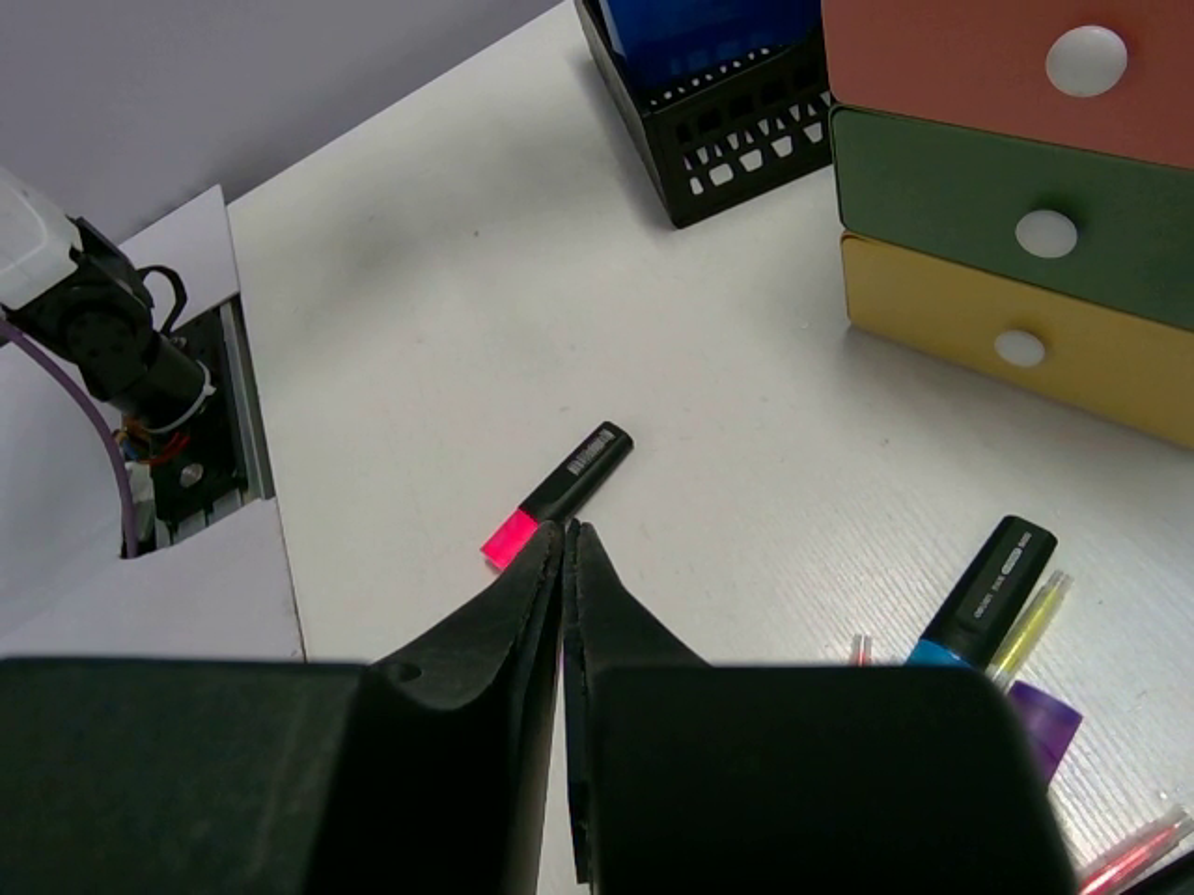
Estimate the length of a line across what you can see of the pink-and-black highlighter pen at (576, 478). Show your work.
Physical span ≈ 10.5 cm
Edges: (492, 563), (624, 431)
Apparent span = √((624 - 492)² + (563 - 431)²) = 187 px
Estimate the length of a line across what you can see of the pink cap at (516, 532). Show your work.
Physical span ≈ 3.4 cm
Edges: (489, 560), (533, 516)
Apparent span = √((533 - 489)² + (560 - 516)²) = 62 px
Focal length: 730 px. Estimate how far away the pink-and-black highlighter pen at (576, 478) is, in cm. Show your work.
Depth = focal length × physical span / apparent span = 730 × 10.5 / 187 = 41.0 cm
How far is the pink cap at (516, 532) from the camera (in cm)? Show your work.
Depth = focal length × physical span / apparent span = 730 × 3.4 / 62 = 40.0 cm
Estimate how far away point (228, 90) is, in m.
0.696
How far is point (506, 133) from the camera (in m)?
0.631
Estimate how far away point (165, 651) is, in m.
0.461
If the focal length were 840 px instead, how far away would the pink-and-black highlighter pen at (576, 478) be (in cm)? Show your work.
Depth = focal length × physical span / apparent span = 840 × 10.5 / 187 = 47.2 cm
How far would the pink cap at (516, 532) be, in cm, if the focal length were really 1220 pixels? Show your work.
Depth = focal length × physical span / apparent span = 1220 × 3.4 / 62 = 66.9 cm
